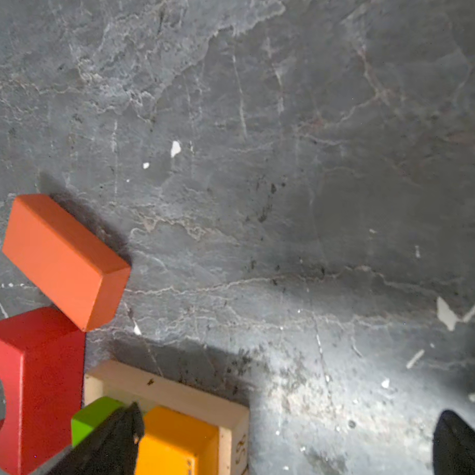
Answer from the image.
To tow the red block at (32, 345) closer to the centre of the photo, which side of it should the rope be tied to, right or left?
Right.
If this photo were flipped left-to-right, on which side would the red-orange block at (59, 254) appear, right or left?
Right.
